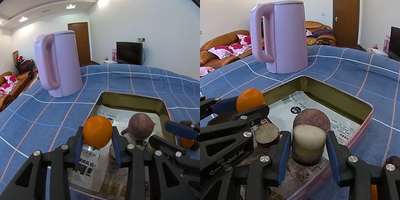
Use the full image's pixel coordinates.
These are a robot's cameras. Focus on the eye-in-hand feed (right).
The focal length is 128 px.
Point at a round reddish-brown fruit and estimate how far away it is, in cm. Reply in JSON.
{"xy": [312, 120], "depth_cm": 14.5}
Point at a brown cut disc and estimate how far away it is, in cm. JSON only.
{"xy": [266, 135], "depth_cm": 14.9}
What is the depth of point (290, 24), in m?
0.29
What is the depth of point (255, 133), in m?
0.15
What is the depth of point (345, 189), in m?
0.12
